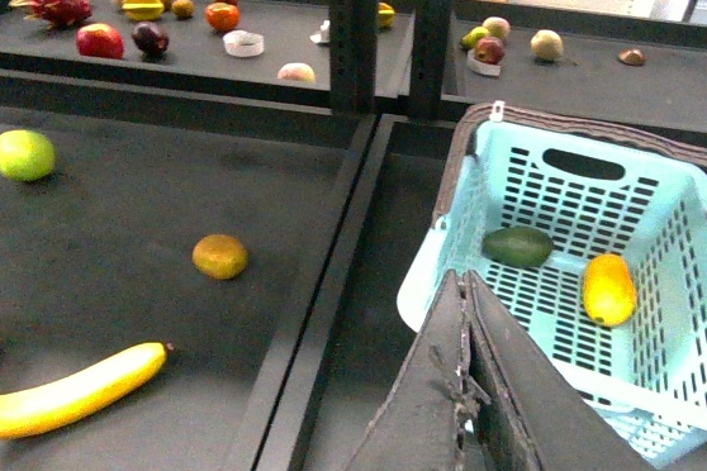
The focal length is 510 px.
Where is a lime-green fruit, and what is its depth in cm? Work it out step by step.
Location: (27, 152)
Opposite edges: (28, 129), (28, 181)
Size in pixels = 181 - 129 = 52 px
Physical size: about 8.3 cm
Depth = focal length * physical size / size in pixels = 510 * 8.3 / 52 = 81.4 cm
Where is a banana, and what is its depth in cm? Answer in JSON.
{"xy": [75, 393], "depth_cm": 50.0}
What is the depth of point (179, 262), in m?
0.700
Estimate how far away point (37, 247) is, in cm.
70.5
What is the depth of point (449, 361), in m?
0.072
